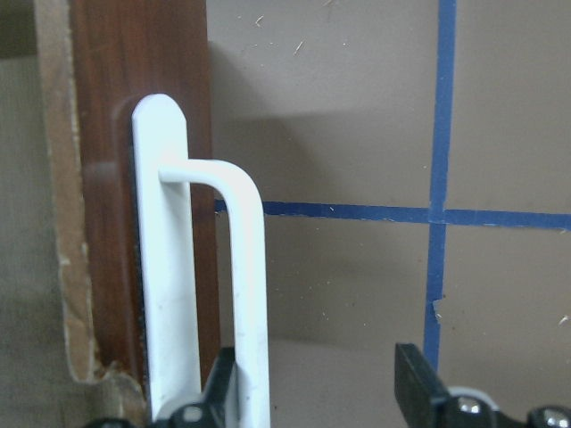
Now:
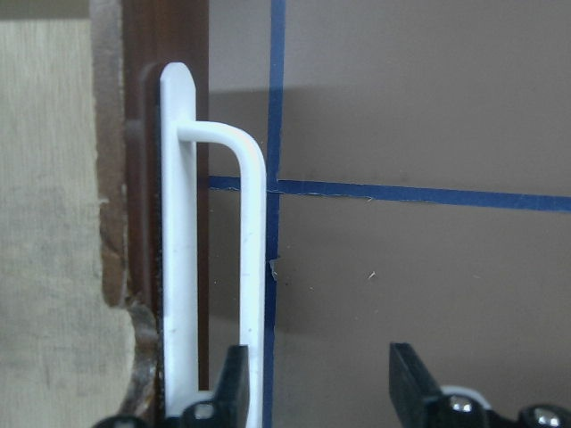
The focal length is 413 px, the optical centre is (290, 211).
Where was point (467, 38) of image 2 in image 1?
out of view
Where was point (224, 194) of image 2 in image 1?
[378, 226]
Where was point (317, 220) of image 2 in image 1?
[493, 255]
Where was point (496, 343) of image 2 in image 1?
out of view
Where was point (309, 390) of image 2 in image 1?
out of view
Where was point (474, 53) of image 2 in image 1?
out of view
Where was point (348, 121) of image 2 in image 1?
[535, 141]
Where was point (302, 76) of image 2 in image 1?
[477, 90]
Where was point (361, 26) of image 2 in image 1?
[554, 29]
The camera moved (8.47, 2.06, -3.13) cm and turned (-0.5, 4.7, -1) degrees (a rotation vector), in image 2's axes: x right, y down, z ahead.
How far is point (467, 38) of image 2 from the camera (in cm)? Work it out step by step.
Same point in image 1: out of view, so can't triangulate
Estimated depth ≈ 26.0 cm
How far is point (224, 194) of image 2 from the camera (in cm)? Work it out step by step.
Same point in image 1: (378, 226)
Lens distortion: small
Corrected for the turn = (378, 226) rotated by (0.5, -4.7, 1) degrees = (343, 223)
Parallax in x = 343 − 224 = 119 px
Pixels from centre = 343 − 290 = 53 px
Depth = (focal length × move right − pixels from centre × move ahead) ÷ parallax = (413 × 8.47 − 53 × (-3.13)) ÷ 119 = (3498.11 − (-165.89)) ÷ 119 = 3664 ÷ 119 = 30.8 cm
